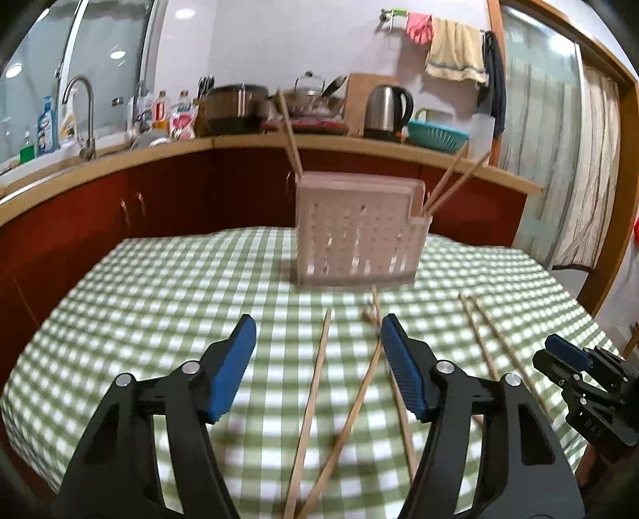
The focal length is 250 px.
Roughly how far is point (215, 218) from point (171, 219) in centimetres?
23.9

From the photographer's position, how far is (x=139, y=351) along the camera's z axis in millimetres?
204

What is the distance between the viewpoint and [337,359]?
0.236 m

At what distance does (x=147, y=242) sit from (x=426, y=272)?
21.66 inches

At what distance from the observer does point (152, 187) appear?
58.5cm

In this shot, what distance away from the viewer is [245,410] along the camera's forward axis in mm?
175

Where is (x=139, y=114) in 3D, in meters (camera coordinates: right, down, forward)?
(-0.848, -0.678, 0.779)

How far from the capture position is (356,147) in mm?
651

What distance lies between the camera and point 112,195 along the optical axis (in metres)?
0.452

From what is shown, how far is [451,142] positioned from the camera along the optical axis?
31.31 inches

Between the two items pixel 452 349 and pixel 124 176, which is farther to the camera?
pixel 124 176

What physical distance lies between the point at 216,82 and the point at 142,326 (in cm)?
161.7

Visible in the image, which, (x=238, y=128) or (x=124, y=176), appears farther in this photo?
(x=238, y=128)

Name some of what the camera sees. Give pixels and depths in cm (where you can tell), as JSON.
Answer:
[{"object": "green checked table", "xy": [159, 288], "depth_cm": 30.6}, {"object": "sink tap", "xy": [90, 119]}, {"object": "kettle", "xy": [386, 110], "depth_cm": 75.0}, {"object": "pale pink perforated utensil holder", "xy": [357, 234], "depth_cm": 29.9}, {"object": "teal basket", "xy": [438, 133], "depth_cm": 78.8}, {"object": "kitchen counter", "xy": [240, 141], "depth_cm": 75.2}]

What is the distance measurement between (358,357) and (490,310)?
0.232 metres

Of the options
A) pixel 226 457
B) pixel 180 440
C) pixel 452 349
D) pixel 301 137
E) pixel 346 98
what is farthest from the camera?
pixel 346 98

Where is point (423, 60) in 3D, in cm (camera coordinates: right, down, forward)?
(51.8, -98.2, 84.3)

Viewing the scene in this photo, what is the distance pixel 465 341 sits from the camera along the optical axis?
25.5 cm
